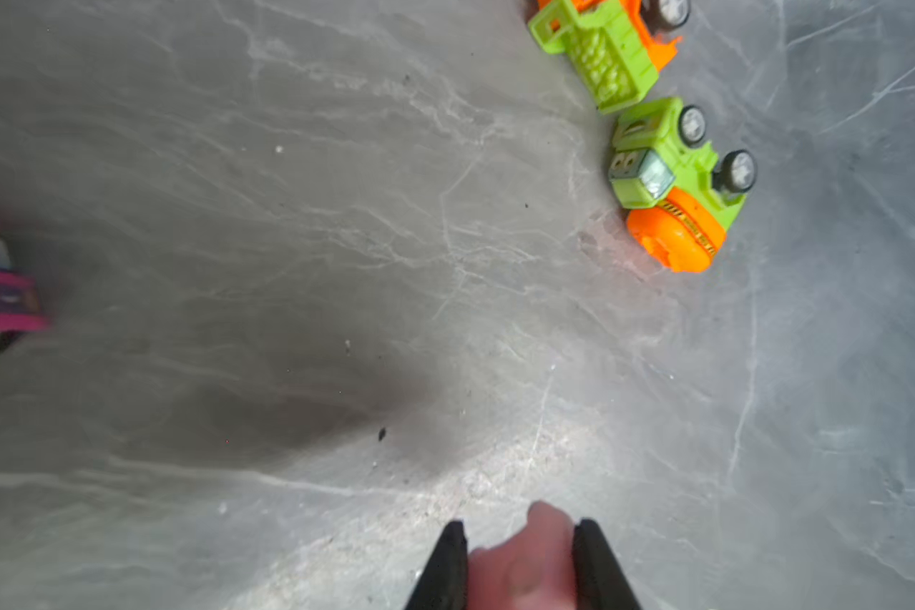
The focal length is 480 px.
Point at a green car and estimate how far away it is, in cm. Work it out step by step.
Location: (679, 187)
Endpoints: (615, 129), (728, 228)
Size in the image = √((728 - 615)² + (228 - 129)²) = 150 px
True size ≈ 4.9 cm
Depth = focal length × true size / size in the image = 480 × 4.9 / 150 = 15.7 cm
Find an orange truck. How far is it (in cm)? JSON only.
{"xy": [608, 18], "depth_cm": 13.8}
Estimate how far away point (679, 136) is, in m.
0.145
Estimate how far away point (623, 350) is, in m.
0.175
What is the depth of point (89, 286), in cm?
11.3
